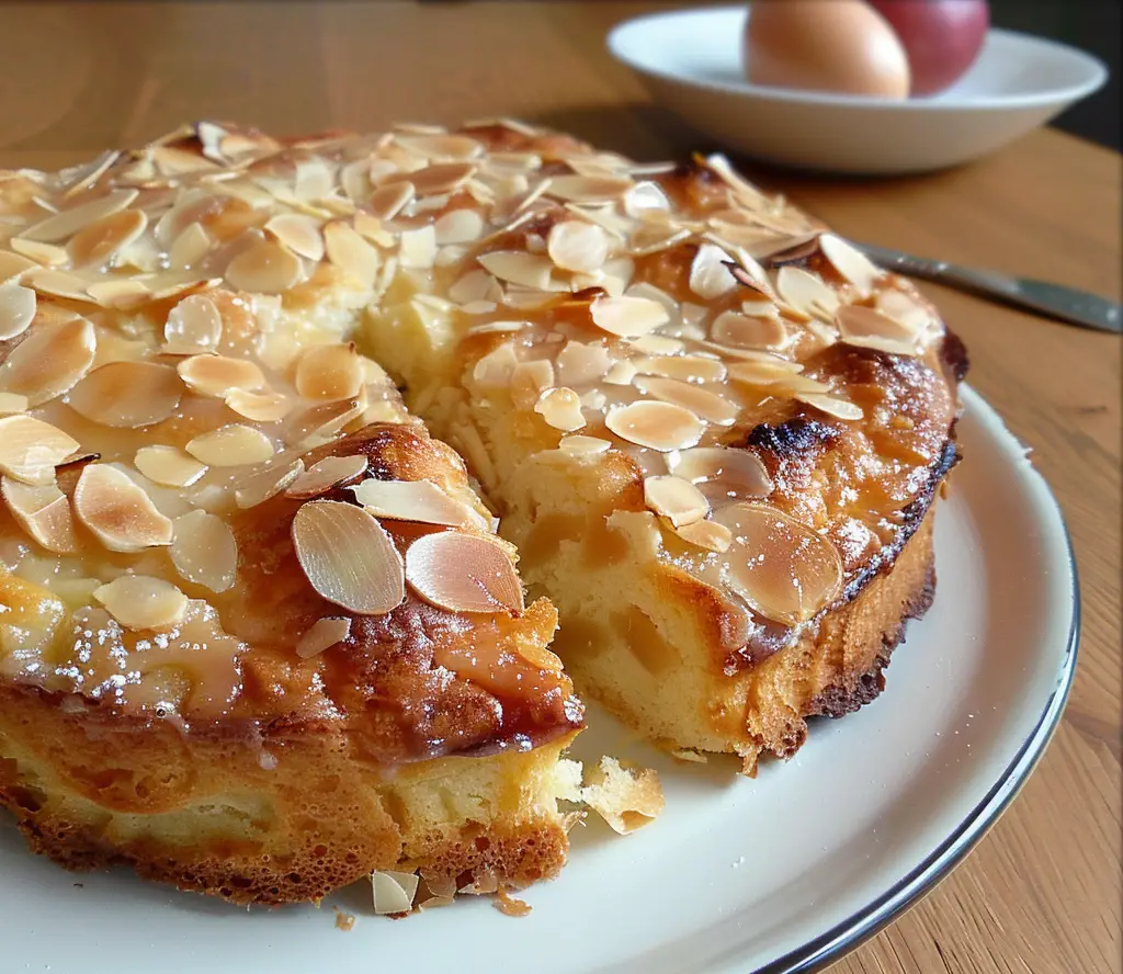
<question>Please determine how far apart the toasted almond flake at pixel (x=780, y=563) and the point at (x=242, y=558) are. (Unit: cm) Just the number.</question>
<answer>8.9</answer>
<question>distance camera the point at (x=685, y=406)
(Unit: cm) Just the number.</question>
<answer>30.1</answer>
<question>I want to know how far the toasted almond flake at pixel (x=780, y=563) is from the camera. (Unit: cm) Just the number.</question>
<answer>27.2</answer>
<question>How far from the point at (x=383, y=587) is the point at (x=522, y=682) in cm? Just the number.</question>
<answer>2.6</answer>
<question>At what distance from the camera does the point at (x=522, y=682) appear in cm? Just the number.</question>
<answer>24.8</answer>
<question>I need to know if the point at (x=242, y=558) is closer than 14cm to the camera.</question>
<answer>no</answer>
<question>How far off is the point at (x=383, y=587) from whoever took this picture in cm? Just the number.</question>
<answer>25.1</answer>
